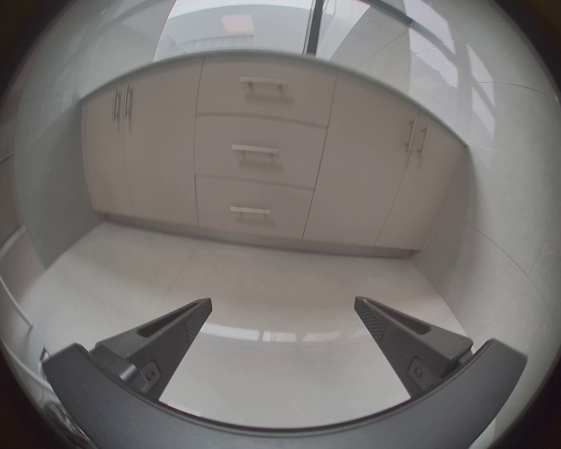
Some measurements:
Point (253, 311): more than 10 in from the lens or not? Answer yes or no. yes
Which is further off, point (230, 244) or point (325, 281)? point (230, 244)
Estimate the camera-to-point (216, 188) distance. 20.9 in
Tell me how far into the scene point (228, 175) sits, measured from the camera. 20.0 in
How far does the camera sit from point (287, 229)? 24.5 in
